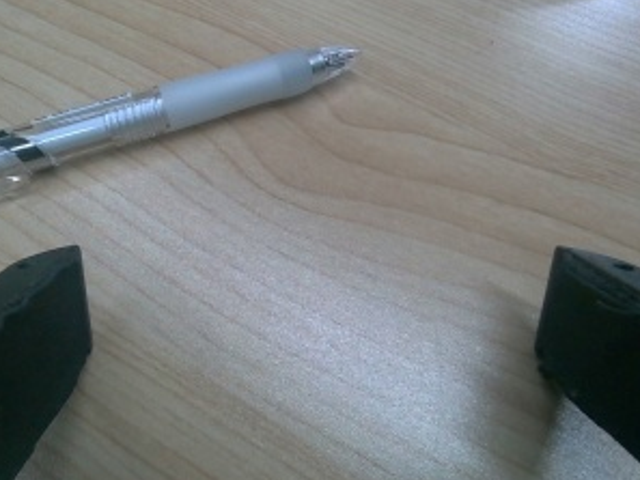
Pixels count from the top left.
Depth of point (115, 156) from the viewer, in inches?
4.5 inches

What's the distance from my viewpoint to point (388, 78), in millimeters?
134 millimeters

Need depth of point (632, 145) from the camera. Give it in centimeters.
13.0 centimeters

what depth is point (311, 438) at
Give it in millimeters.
91 millimeters

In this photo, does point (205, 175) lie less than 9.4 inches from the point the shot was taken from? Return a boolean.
True

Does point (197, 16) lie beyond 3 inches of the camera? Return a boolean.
True

